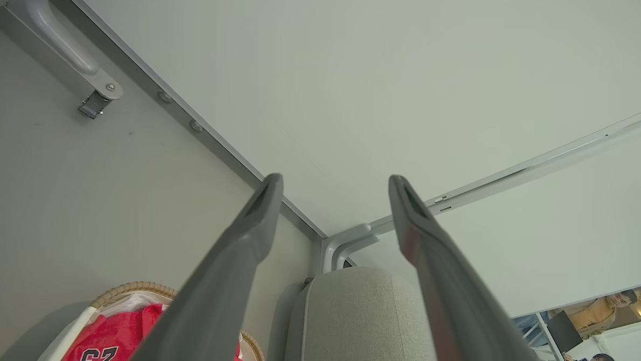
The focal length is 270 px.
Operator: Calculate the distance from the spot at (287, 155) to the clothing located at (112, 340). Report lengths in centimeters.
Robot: about 50.5 cm
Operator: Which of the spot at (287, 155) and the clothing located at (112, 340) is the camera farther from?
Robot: the spot at (287, 155)
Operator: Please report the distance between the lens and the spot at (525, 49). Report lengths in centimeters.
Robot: about 50.5 cm
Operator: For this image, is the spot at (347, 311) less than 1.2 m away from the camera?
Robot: yes
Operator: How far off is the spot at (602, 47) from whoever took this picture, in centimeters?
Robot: about 48.9 cm
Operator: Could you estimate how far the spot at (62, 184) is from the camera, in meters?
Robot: about 0.430 m
